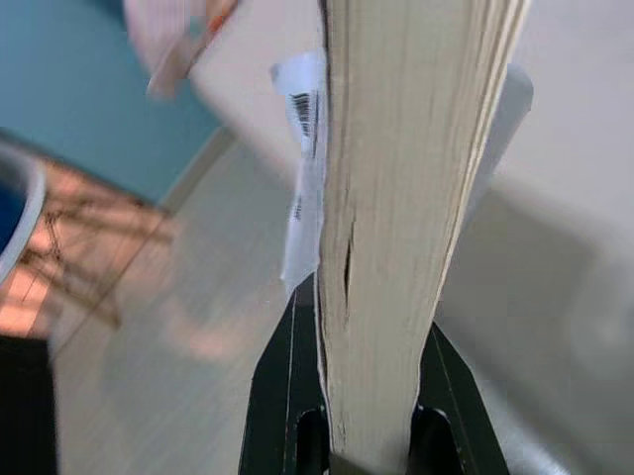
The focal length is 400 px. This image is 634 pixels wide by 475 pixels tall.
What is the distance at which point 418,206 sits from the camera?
0.190 ft

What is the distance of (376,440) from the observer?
6.6 centimetres

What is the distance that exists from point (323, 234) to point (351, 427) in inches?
1.26

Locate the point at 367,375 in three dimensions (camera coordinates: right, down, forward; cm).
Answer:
(0.8, 2.2, 6.3)

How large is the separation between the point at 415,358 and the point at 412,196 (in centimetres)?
2.6

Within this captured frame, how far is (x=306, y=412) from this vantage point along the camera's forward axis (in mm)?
62

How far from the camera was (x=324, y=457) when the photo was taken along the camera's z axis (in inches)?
2.64

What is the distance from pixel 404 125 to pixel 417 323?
2.9cm

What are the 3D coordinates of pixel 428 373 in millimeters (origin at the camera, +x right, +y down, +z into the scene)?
(20, 24, 70)

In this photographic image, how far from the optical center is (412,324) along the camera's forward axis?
2.41 inches

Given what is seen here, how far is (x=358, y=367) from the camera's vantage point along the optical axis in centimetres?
6.2

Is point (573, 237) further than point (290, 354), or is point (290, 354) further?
point (573, 237)

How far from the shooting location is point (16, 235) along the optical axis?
1.027 meters

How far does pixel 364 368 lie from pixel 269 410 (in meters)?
0.016

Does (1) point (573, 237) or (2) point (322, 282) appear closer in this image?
(2) point (322, 282)

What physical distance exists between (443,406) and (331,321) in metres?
0.024

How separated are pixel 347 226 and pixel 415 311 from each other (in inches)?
0.66

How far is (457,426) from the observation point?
0.204 ft

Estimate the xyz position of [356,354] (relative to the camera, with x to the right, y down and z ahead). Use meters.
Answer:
(0.006, 0.019, 0.062)

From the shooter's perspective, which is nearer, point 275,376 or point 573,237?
point 275,376

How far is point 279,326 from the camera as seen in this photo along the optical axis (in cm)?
7.8
